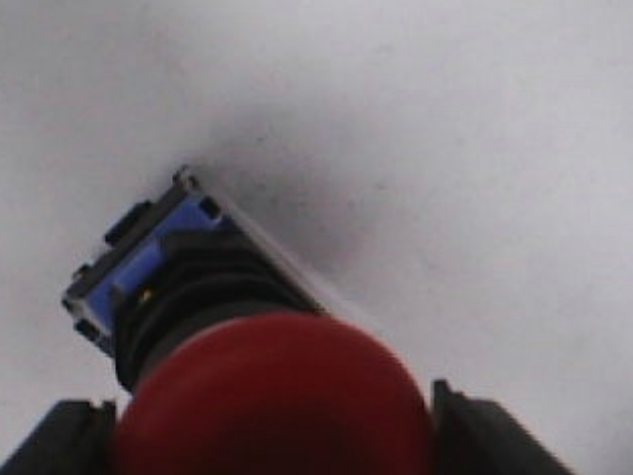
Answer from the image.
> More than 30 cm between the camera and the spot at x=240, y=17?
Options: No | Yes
No
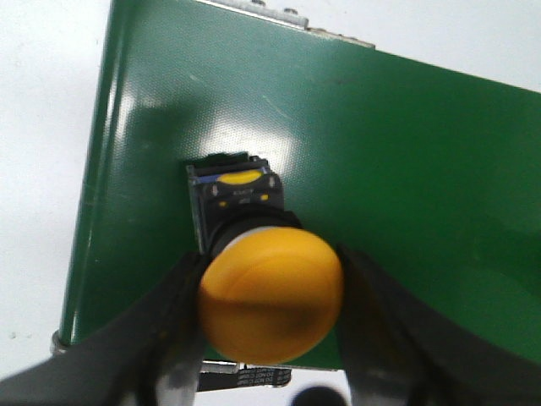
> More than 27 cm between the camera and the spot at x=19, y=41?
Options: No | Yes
No
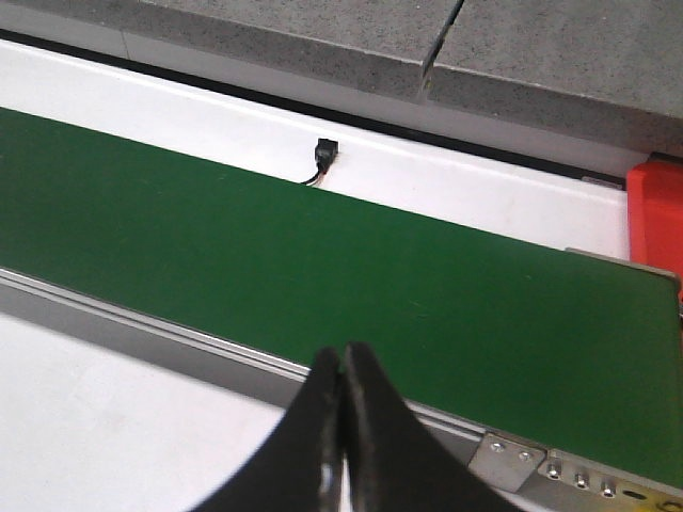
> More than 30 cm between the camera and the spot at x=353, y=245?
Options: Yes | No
Yes
